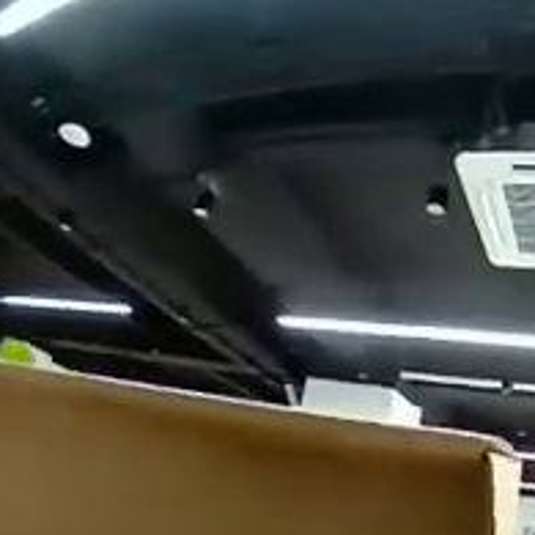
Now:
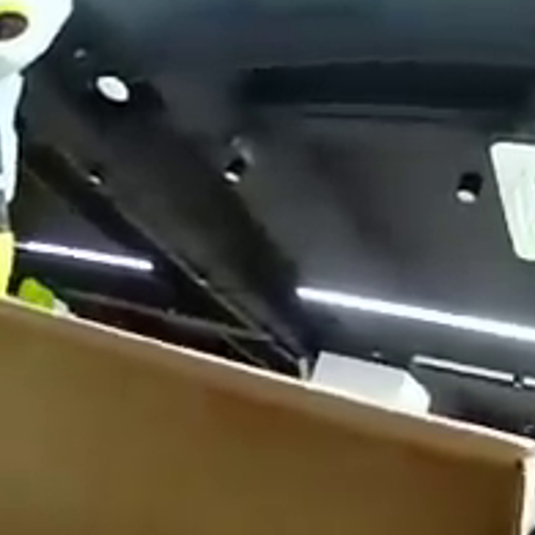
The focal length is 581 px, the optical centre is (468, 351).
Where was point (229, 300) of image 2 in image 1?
[210, 335]
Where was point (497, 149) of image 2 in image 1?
[462, 159]
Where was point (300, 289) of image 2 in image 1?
[280, 318]
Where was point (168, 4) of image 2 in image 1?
[123, 45]
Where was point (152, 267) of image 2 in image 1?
[131, 310]
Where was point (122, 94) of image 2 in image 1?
[84, 140]
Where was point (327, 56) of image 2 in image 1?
[285, 82]
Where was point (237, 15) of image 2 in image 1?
[192, 50]
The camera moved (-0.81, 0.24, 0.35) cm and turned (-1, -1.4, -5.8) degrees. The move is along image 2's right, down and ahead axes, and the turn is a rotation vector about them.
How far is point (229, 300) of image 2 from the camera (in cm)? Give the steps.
Match in image 1: (210, 335)
Lens distortion: too large to triangulate
Depth by eye ~ 456.5 cm
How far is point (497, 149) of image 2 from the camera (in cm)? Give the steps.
Match in image 1: (462, 159)
Lens distortion: too large to triangulate
Depth by eye ~ 237.3 cm
